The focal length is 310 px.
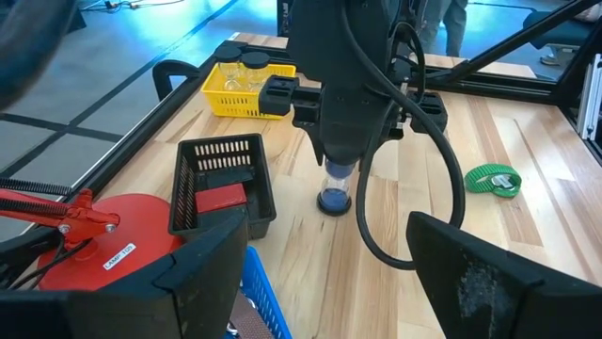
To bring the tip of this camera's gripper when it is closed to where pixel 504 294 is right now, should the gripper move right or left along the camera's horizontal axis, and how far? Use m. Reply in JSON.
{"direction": "right", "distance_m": 0.032}

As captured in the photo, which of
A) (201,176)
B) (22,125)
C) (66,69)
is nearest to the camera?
(201,176)

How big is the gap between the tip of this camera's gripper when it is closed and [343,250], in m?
0.266

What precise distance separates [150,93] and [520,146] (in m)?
2.349

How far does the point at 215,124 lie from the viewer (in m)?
0.536

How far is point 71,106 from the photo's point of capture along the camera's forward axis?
2102 mm

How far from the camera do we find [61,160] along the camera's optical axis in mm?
1707

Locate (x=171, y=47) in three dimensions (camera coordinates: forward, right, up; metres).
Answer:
(2.815, -1.222, 1.160)

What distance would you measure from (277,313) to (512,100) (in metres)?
0.638

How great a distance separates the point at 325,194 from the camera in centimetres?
38.5

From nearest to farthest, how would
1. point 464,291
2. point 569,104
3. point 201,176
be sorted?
point 464,291
point 201,176
point 569,104

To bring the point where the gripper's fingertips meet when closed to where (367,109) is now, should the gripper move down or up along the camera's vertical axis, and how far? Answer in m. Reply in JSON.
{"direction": "up", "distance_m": 0.066}

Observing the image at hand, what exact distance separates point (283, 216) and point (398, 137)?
178mm

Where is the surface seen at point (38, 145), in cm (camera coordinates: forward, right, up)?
(179.9, -158.2, 16.0)

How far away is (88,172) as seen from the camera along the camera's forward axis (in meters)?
0.421

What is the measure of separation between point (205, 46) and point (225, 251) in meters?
3.146

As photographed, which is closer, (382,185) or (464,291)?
(464,291)

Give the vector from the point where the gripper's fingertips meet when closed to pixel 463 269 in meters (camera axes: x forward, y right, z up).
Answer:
(-0.034, 0.030, -0.005)

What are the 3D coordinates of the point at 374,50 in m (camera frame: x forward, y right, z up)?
(0.181, 0.043, 0.073)

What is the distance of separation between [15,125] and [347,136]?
2543 mm

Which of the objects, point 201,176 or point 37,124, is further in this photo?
point 37,124

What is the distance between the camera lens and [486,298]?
68 mm

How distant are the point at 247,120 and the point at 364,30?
0.397 metres

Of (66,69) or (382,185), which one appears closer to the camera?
(382,185)

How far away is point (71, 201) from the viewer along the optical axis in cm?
29.7

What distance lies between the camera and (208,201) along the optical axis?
1.268 ft

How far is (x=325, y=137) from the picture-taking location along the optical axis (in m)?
0.258
